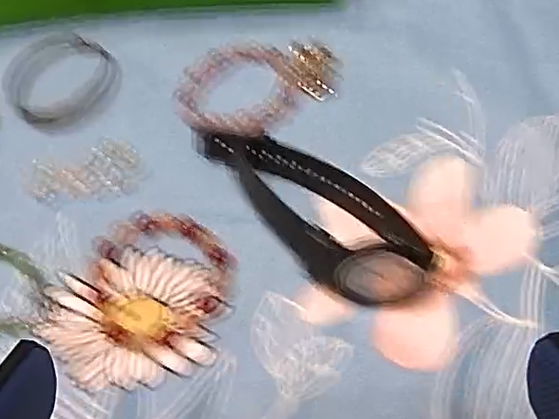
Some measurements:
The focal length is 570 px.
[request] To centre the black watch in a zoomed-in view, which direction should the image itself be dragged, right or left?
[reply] left
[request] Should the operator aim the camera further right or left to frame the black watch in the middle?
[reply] right
